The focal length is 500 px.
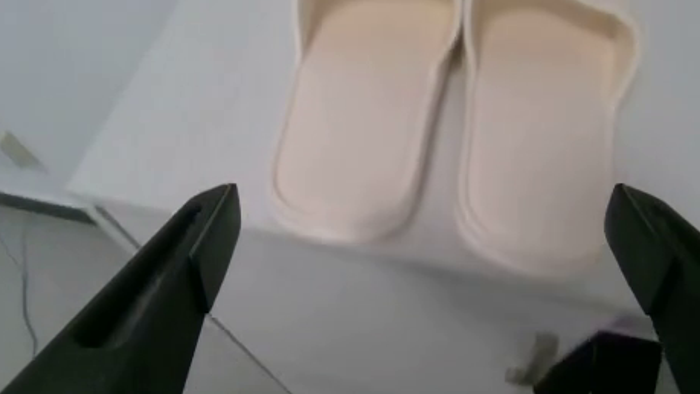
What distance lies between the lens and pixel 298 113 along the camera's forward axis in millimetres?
290

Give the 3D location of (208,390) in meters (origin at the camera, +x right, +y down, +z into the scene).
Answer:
(-0.269, 0.369, 0.956)

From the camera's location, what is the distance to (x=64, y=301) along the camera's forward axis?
1.077 m

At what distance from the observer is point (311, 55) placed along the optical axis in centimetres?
30.3

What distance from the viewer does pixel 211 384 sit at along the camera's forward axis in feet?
3.153

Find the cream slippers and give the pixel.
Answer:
(536, 135)

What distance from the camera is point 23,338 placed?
1.054 meters

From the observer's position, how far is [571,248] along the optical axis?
245mm

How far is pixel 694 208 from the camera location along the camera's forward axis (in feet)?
0.867

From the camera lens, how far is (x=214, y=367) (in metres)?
0.975
